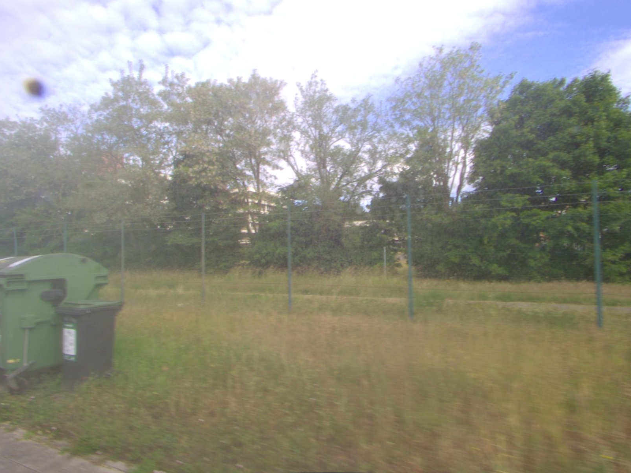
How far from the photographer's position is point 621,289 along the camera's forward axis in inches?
521

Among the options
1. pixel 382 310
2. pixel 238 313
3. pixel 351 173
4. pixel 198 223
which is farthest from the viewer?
pixel 198 223

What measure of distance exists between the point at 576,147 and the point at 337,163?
12.2 m

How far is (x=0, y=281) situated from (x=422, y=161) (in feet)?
63.0

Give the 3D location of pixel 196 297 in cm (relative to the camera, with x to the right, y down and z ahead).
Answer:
(-351, 172, 1151)

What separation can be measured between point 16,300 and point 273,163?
67.2 feet

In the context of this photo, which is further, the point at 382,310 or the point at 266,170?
the point at 266,170

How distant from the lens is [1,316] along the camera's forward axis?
4054 millimetres

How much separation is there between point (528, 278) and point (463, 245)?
3.26 meters

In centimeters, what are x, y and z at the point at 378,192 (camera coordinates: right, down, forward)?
(416, -275, 2537)

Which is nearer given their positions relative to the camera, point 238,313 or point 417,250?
point 238,313

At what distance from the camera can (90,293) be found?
4601 mm

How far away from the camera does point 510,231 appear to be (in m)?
17.2

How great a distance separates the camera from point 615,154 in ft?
52.5

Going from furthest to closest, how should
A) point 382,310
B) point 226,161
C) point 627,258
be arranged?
point 226,161 > point 627,258 > point 382,310

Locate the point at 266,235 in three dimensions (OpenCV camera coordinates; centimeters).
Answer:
(-306, -9, 2443)

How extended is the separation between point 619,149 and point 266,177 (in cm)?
1836

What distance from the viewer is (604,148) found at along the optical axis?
16.1 metres

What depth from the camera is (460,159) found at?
19.2m

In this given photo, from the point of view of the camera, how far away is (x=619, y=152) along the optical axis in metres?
15.8

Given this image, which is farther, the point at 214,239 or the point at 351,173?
the point at 214,239

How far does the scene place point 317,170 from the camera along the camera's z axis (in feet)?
88.5

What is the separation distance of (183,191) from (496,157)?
19.8m
